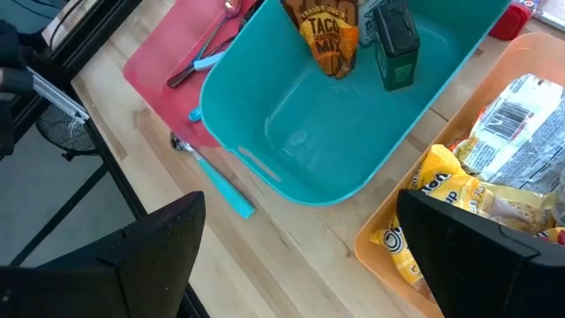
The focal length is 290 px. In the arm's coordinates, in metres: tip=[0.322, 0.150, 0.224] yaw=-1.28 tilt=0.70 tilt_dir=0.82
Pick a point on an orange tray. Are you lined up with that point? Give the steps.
Orange tray: at (478, 100)
Going straight down, the gripper lands at: (366, 217)
Gap right in the image ≈ 0.106 m
Gap up in the image ≈ 0.106 m
Image right, in the arm's axes = (cos(yaw), sin(yaw)) = (cos(-1.28), sin(-1.28)) = (0.287, -0.958)
Image up, in the arm's axes = (-sin(yaw), cos(yaw)) = (0.958, 0.287)
Move = gap right × image right + gap up × image up = 0.106 × (0.287, -0.958) + 0.106 × (0.958, 0.287) = (0.132, -0.071) m
Target = tip + move = (0.322, 0.150) + (0.132, -0.071) = (0.454, 0.079) m
Distance to move = √(0.132² + (-0.071)²) = 0.150 m
Lined up (within 0.02 m)? 0.150 ≥ 0.02, so no
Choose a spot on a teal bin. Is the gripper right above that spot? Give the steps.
Teal bin: at (343, 115)
Going straight down, the gripper lands at: (366, 217)
Gap right in the image ≈ -0.026 m
Gap up in the image ≈ 0.125 m
Image right, in the arm's axes = (cos(yaw), sin(yaw)) = (cos(-1.28), sin(-1.28)) = (0.287, -0.958)
Image up, in the arm's axes = (-sin(yaw), cos(yaw)) = (0.958, 0.287)
Move = gap right × image right + gap up × image up = -0.026 × (0.287, -0.958) + 0.125 × (0.958, 0.287) = (0.112, 0.061) m
Target = tip + move = (0.322, 0.150) + (0.112, 0.061) = (0.434, 0.211) m
Distance to move = √(0.112² + 0.061²) = 0.128 m
Lined up (within 0.02 m)? 0.128 ≥ 0.02, so no
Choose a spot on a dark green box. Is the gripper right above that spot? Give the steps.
Dark green box: at (395, 40)
Going straight down, the gripper lands at: (366, 217)
Gap right in the image ≈ 0.040 m
Gap up in the image ≈ 0.164 m
Image right, in the arm's axes = (cos(yaw), sin(yaw)) = (cos(-1.28), sin(-1.28)) = (0.287, -0.958)
Image up, in the arm's axes = (-sin(yaw), cos(yaw)) = (0.958, 0.287)
Move = gap right × image right + gap up × image up = 0.040 × (0.287, -0.958) + 0.164 × (0.958, 0.287) = (0.169, 0.009) m
Target = tip + move = (0.322, 0.150) + (0.169, 0.009) = (0.491, 0.159) m
Distance to move = √(0.169² + 0.009²) = 0.169 m
Lined up (within 0.02 m)? 0.169 ≥ 0.02, so no
